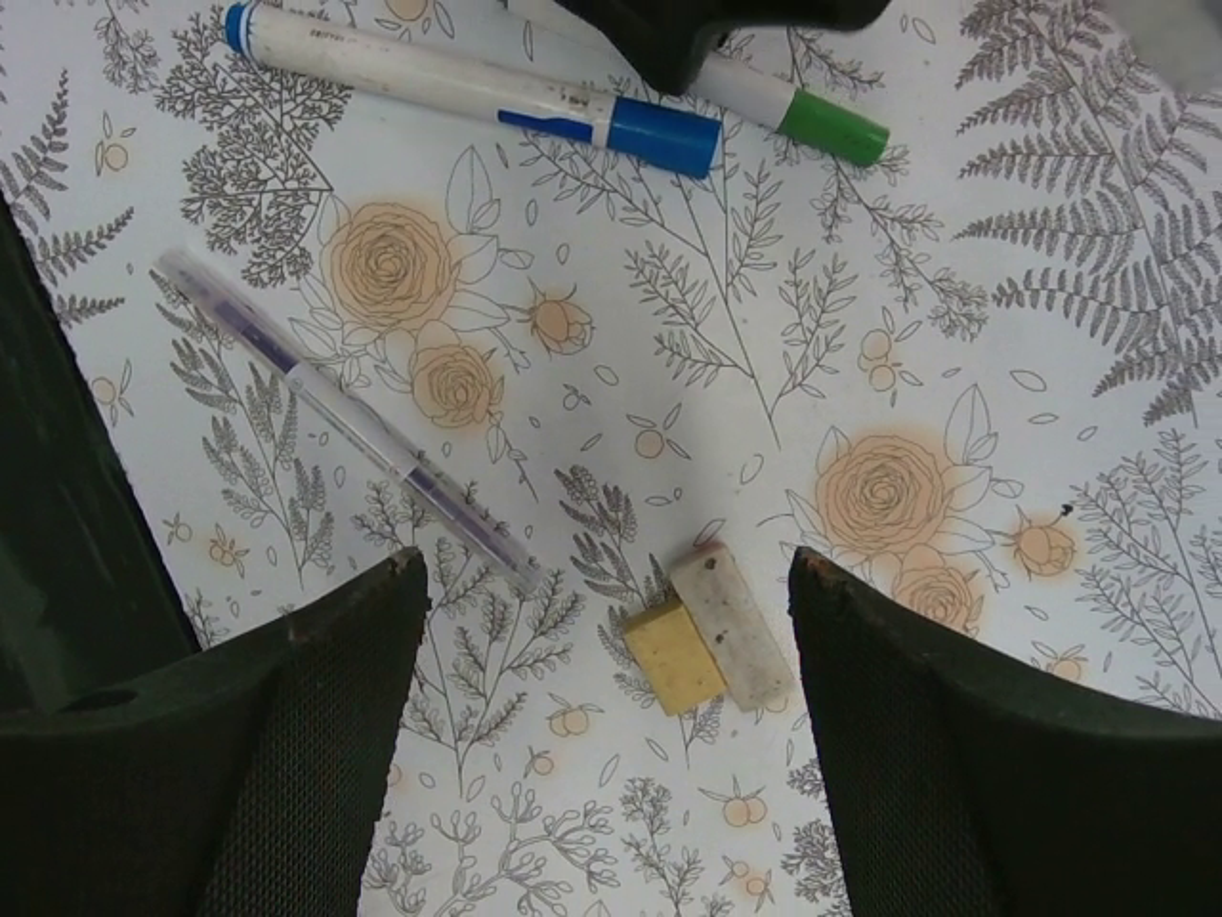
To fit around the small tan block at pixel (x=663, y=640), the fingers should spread 2.1 cm.
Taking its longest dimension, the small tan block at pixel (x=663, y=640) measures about 3.4 cm.
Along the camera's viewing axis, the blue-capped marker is 21.2 cm out.
